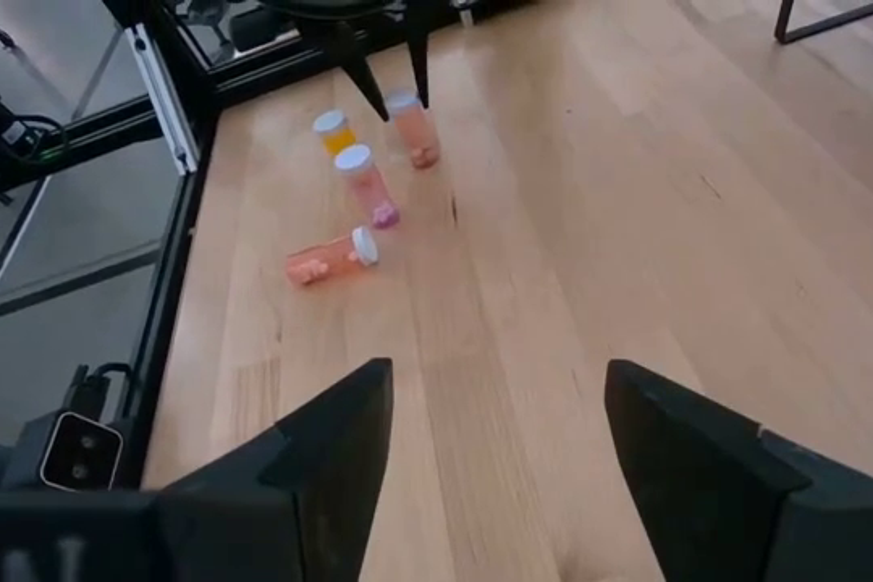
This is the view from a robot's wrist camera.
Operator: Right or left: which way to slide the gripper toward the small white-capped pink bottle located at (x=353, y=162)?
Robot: Left.
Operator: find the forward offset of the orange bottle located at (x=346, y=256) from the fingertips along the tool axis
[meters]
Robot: 0.265 meters.
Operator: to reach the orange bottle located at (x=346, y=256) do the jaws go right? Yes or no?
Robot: No.
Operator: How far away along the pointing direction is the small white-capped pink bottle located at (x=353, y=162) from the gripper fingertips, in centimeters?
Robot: 26.6 centimeters.
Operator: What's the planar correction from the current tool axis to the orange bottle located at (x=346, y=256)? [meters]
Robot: 0.090 meters left / 0.054 meters down.
